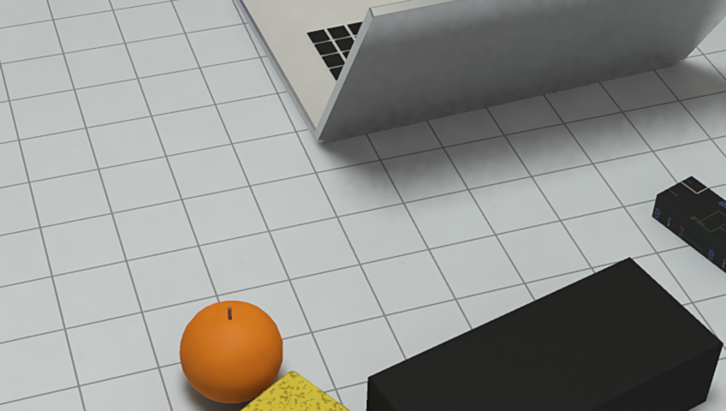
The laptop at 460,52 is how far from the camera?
I'd say 1.007 m.
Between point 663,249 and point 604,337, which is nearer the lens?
Point 604,337 sits closer.
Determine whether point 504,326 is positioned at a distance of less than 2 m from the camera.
Yes
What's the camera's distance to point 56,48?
Point 56,48 sits about 1.187 m away.
